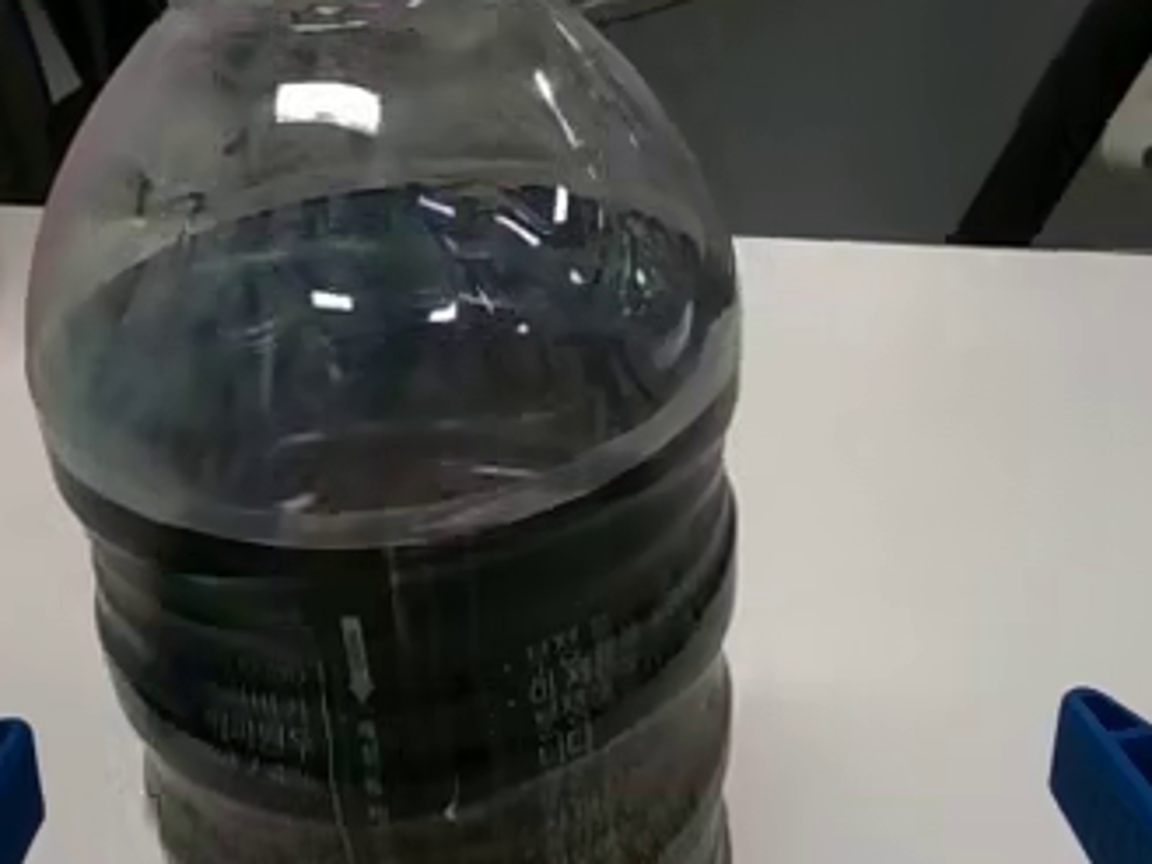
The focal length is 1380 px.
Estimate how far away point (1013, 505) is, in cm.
30.0
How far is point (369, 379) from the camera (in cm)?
10.8
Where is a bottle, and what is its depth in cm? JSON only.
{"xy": [386, 390], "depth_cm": 10.8}
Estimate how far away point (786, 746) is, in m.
0.244
